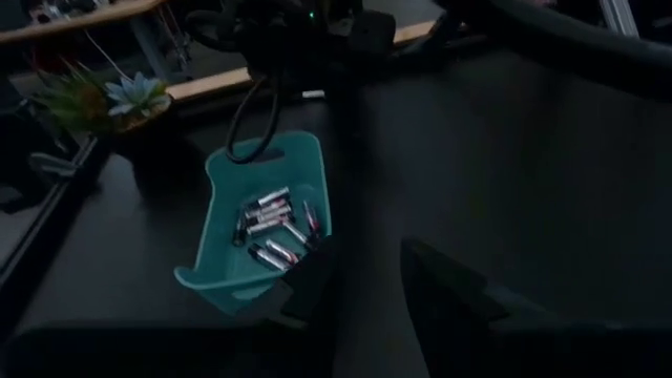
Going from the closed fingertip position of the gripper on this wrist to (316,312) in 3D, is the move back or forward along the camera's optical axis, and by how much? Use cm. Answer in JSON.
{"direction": "back", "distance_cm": 4.8}

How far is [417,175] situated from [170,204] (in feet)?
0.85

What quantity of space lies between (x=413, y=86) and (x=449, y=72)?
58mm

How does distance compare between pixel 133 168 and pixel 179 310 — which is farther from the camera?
pixel 133 168

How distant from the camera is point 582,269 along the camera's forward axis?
0.23 metres

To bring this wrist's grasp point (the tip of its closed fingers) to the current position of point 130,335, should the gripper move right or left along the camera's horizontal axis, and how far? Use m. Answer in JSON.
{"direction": "left", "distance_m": 0.031}

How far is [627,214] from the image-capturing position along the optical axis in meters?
0.25

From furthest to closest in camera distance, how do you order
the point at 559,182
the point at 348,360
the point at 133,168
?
1. the point at 133,168
2. the point at 559,182
3. the point at 348,360

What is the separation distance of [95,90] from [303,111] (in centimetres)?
23.5

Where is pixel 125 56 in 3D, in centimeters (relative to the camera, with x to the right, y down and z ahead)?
(-141.6, -90.4, 224.0)

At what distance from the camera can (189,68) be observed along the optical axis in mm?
2734

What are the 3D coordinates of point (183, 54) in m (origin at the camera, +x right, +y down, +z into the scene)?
(-1.286, -1.144, 2.800)

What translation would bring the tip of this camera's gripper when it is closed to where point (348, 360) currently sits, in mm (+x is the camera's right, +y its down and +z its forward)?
(-4, 86, 102)

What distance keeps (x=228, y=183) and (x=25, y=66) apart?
129.01 inches

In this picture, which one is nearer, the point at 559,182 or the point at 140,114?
the point at 559,182

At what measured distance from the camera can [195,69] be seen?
8.810ft

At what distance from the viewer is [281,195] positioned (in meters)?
0.32

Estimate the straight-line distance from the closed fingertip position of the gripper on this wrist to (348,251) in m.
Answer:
0.17

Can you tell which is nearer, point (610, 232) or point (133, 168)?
point (610, 232)

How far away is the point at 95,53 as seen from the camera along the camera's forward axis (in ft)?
7.23

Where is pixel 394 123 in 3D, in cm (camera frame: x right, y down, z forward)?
(6.5, -8.0, 39.8)

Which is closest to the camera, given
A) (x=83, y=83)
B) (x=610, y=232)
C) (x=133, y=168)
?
(x=610, y=232)

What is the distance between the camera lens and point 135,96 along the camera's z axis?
36.9 centimetres

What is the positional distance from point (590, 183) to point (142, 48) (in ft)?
8.63

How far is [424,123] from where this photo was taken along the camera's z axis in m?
0.39

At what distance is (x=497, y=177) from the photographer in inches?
11.98

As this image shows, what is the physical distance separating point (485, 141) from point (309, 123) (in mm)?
209
